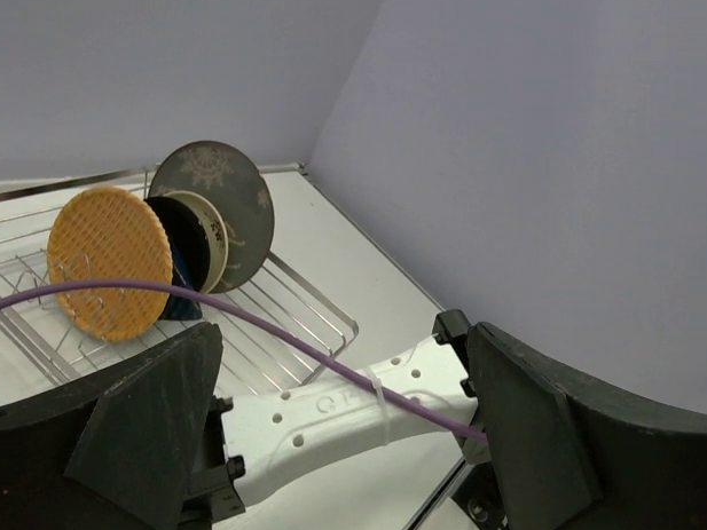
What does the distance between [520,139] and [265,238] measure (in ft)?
1.739

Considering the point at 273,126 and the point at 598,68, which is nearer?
the point at 598,68

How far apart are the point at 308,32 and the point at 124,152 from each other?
0.412 meters

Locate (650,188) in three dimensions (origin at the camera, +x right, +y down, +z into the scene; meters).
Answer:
(0.488, -0.126, 0.725)

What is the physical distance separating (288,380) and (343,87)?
731 mm

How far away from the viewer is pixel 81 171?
2.443 ft

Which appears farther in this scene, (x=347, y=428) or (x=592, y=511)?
(x=347, y=428)

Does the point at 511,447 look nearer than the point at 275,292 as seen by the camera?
Yes

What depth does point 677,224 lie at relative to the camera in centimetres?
71.2

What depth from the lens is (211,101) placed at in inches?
32.68

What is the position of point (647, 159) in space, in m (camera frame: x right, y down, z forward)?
(0.480, -0.172, 0.718)

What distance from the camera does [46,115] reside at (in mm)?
642

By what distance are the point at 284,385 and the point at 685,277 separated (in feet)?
2.188

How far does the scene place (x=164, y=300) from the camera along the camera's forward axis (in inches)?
19.69

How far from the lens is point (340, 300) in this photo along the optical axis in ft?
2.663

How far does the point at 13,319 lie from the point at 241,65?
21.78 inches

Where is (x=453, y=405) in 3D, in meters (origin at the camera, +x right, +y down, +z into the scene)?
(0.072, 0.102, 0.320)

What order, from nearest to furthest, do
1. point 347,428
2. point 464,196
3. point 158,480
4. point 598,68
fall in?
point 158,480 < point 347,428 < point 598,68 < point 464,196

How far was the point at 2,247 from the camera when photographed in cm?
58.6

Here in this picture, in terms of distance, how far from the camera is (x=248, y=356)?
62.9cm

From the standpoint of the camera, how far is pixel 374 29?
3.212 feet

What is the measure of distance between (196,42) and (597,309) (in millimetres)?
838

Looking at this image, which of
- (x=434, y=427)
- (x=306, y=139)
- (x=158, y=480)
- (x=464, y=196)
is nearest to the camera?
(x=158, y=480)
